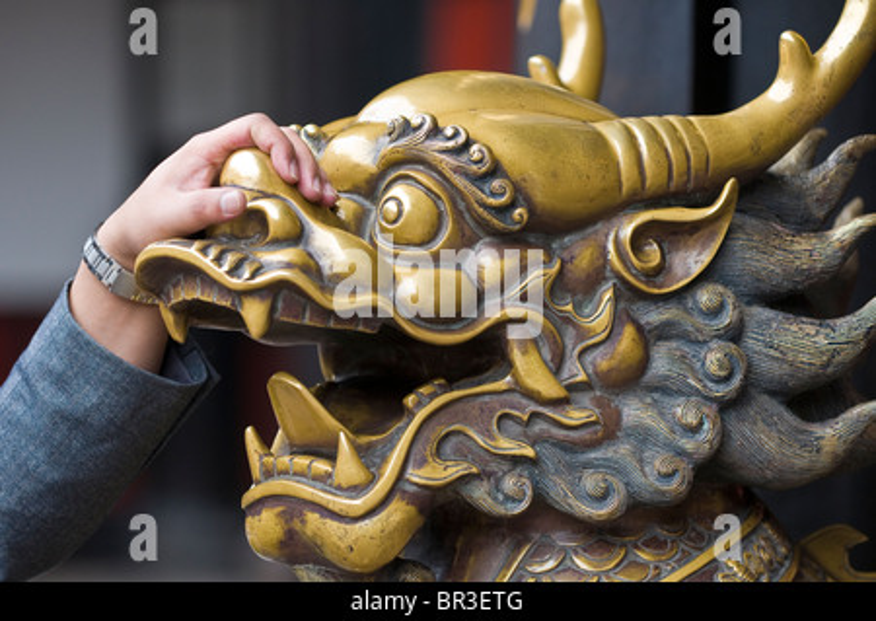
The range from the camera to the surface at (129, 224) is 1.053 meters.
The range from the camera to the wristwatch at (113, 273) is 1.094 meters.
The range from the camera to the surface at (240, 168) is 0.991 meters.
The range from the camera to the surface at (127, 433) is 1.121 meters.
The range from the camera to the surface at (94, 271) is 1.104 meters.
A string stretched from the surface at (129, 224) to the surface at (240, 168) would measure 0.100 meters.
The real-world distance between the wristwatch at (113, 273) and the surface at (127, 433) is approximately 0.104 meters.
